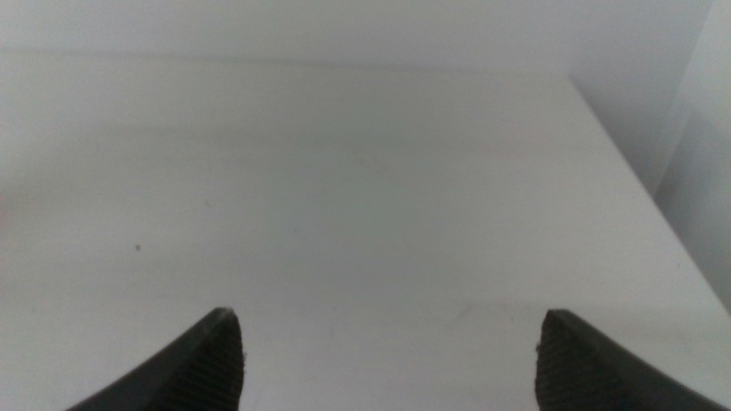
Tell me how far into the scene the spot at (218, 282) sits, measured from the camera. Roughly is fine.
32 cm.
how far is the spot at (279, 118) from the spot at (262, 255) in real life
Roughly is fine.
20 cm.
Is the spot at (262, 255) in front of the spot at (279, 118), as seen from the camera? Reply YES or NO.
YES.
Estimate the distance between the camera and the spot at (210, 162). Roughly is fine.
43 cm.
camera-to-spot at (430, 30) minus camera-to-spot at (168, 320)? Roughly is fine.
31 cm.
What's the range from the camera to the spot at (158, 172)? Roughly is fine.
41 cm.
Let me check the distance from the spot at (218, 282) to the spot at (430, 30). Roughly is fine.
41 cm.
